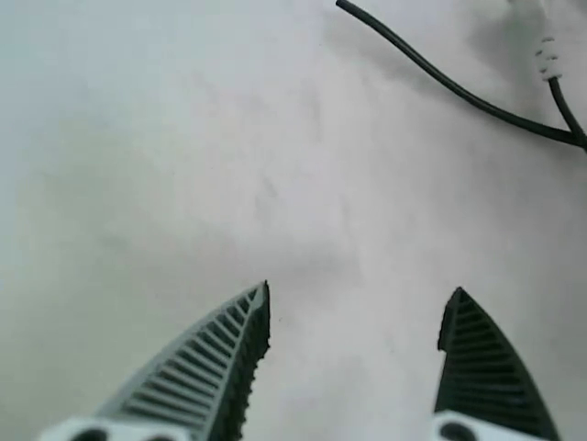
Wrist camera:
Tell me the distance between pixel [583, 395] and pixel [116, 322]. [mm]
About 195 millimeters.
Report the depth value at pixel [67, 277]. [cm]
About 19.7 centimeters.
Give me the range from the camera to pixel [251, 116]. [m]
About 0.191 meters.
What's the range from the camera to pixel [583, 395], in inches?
About 6.1 inches.
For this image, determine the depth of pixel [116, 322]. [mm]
About 190 millimeters.
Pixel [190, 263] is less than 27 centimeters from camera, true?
Yes.
